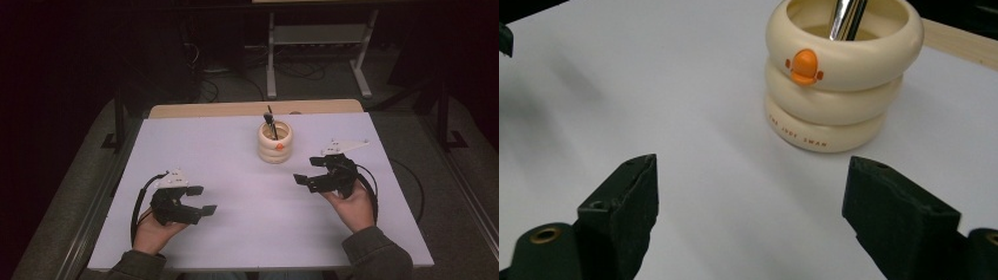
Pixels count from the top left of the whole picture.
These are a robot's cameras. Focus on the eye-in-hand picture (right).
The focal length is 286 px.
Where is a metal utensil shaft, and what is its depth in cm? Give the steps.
Location: (847, 13)
Opposite edges: (834, 13), (860, 19)
Apparent size = √((860 − 834)² + (19 − 13)²) = 27 px
Physical size ≈ 1.9 cm
Depth = focal length × physical size / apparent size = 286 × 1.9 / 27 = 20.1 cm
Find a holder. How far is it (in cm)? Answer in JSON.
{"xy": [841, 72], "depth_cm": 16.9}
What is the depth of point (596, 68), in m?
0.346
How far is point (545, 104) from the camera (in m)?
0.314
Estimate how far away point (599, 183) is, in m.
0.242
